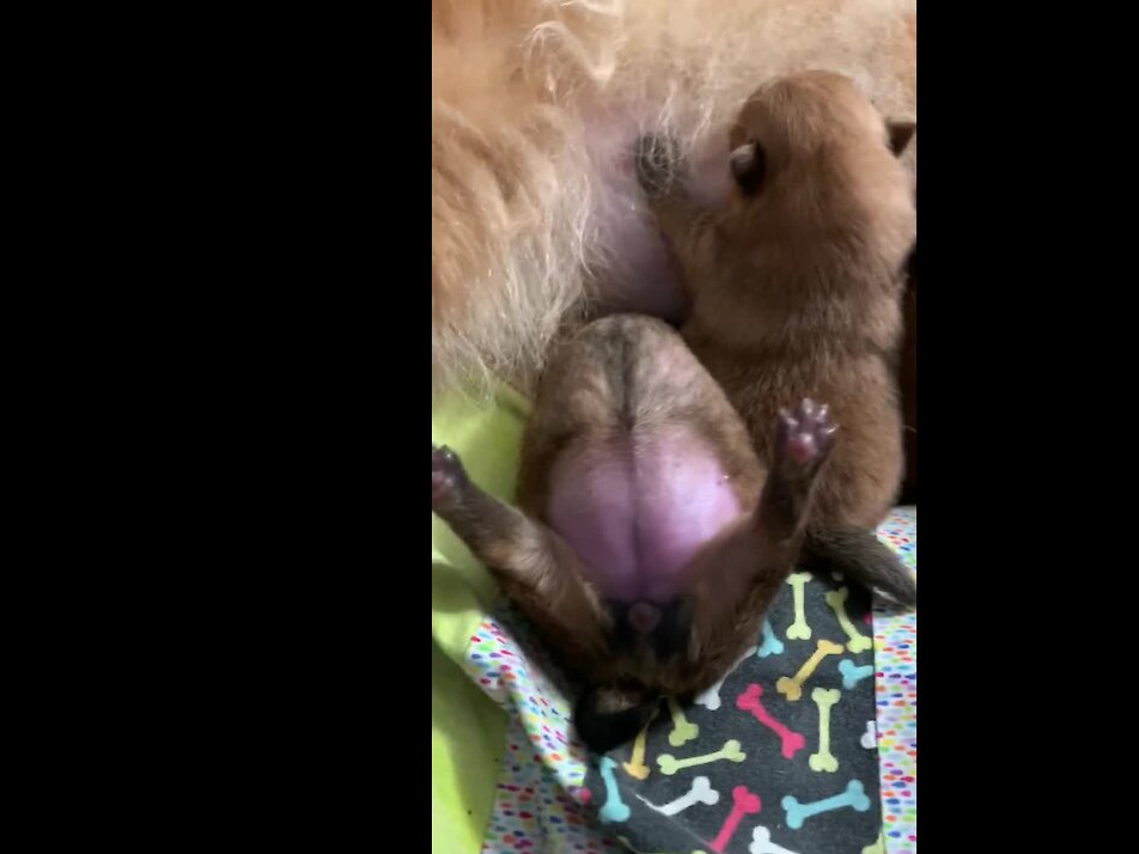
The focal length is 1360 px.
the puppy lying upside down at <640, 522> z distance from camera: 0.402 metres.
